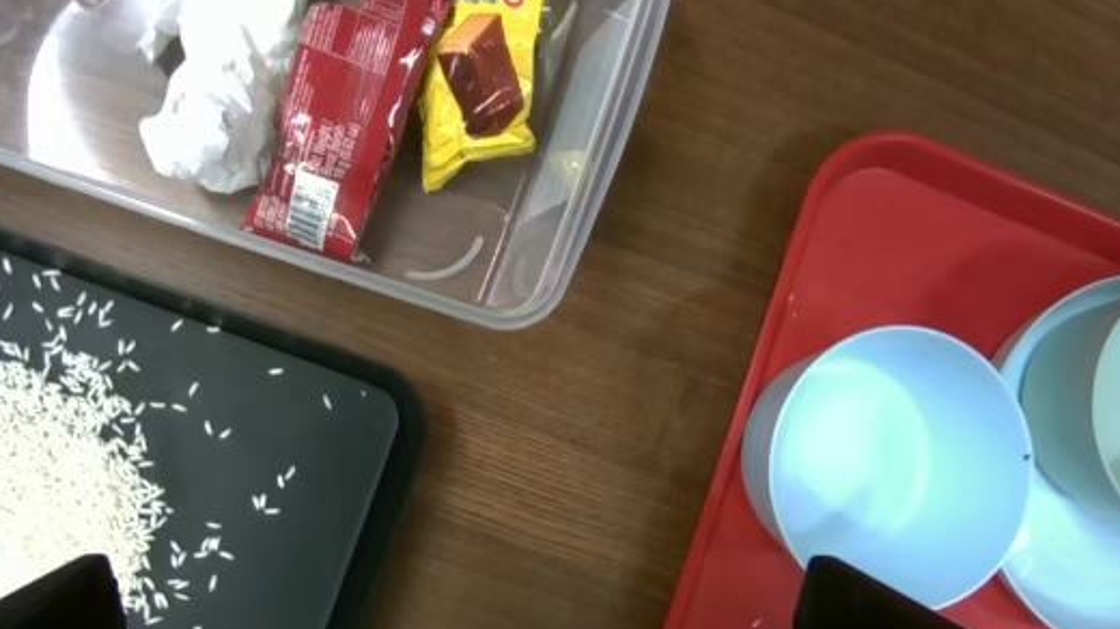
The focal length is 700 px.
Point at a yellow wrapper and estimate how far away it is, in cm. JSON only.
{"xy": [479, 80], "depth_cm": 27.5}
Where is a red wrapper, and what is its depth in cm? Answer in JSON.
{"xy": [365, 44], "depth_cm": 26.1}
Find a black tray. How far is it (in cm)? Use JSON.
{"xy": [294, 593], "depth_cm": 29.9}
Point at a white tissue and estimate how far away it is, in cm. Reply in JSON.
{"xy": [231, 7], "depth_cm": 26.1}
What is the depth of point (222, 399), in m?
0.297
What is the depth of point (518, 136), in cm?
28.9
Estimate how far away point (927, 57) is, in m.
0.347
